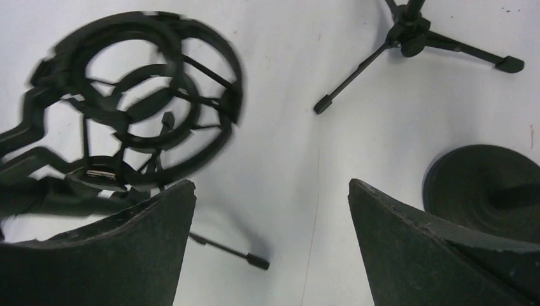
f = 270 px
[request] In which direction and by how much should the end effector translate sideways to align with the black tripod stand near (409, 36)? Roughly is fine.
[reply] It comes to 14 cm to the right.
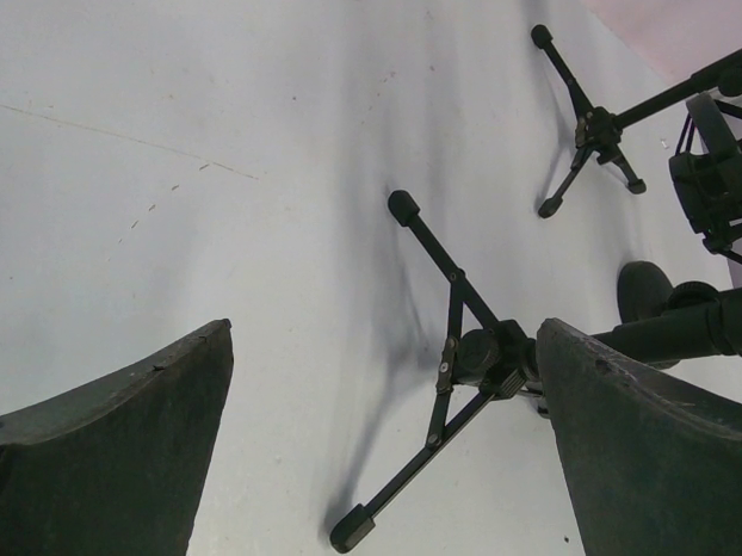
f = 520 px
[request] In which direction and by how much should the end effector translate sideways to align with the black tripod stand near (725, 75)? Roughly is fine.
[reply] It comes to 26 cm to the right.
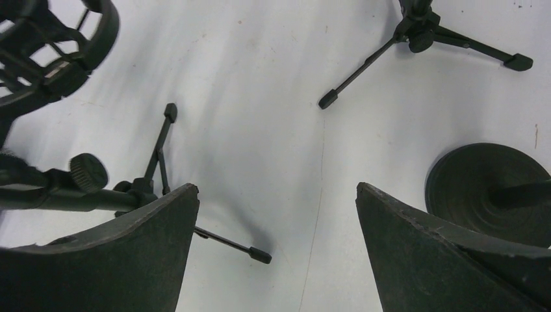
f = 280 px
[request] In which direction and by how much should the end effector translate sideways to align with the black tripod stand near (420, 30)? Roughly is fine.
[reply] It comes to 14 cm to the right.
